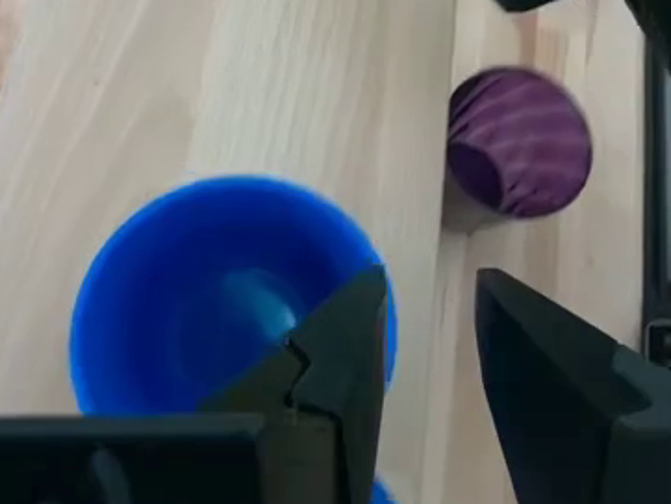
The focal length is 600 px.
To line up with the dark purple cup at pixel (518, 134), the gripper must shift right.
The approach-axis offset between the TCP and the dark purple cup at pixel (518, 134) is 29.0 cm.
